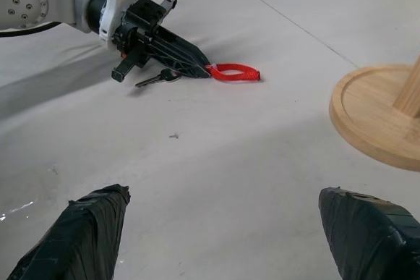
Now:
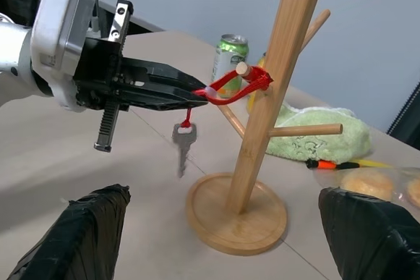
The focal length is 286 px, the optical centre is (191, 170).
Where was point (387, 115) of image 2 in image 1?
out of view
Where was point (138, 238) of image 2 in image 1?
[265, 134]
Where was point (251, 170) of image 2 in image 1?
out of view
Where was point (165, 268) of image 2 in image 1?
[299, 172]
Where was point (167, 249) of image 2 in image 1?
[302, 151]
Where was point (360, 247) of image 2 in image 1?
on the gripper
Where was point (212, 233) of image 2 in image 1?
[371, 136]
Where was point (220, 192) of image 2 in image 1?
[384, 87]
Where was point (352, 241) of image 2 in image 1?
on the gripper
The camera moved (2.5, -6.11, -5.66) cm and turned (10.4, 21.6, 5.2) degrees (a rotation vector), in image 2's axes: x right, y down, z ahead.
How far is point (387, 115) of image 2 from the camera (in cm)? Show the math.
Match in image 1: out of view, so can't triangulate
Depth ≈ 71.2 cm
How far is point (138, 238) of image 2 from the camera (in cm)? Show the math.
Match in image 1: (265, 134)
Lens distortion: small
Corrected for the turn = (265, 134) rotated by (-10.4, -21.6, -5.2) degrees = (154, 185)
Parallax in y = 185 - 238 = -53 px
Pixels from centre = 185 - 170 = 15 px
Depth = (focal length * move down - pixels from centre * move ahead) / parallax = (286 * (-6.11) - 15 * (-5.66)) / (-53) = (-1747.46 - (-84.9)) / (-53) = -1662.56 / (-53) = 31.4 cm
